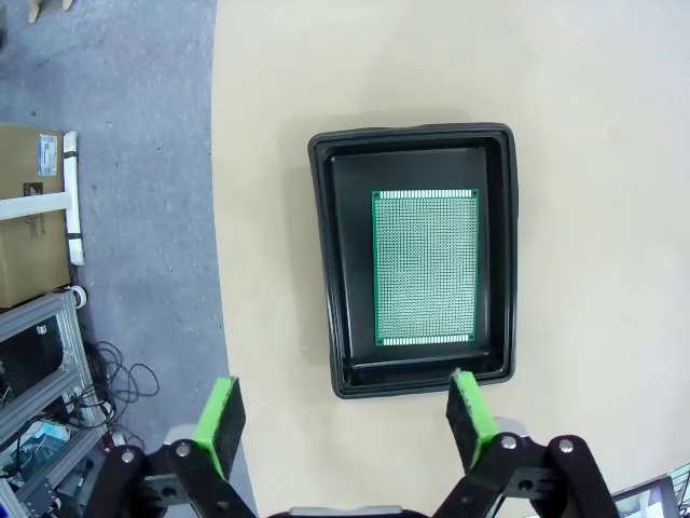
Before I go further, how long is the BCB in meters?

0.119 m

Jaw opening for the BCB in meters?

0.079 m

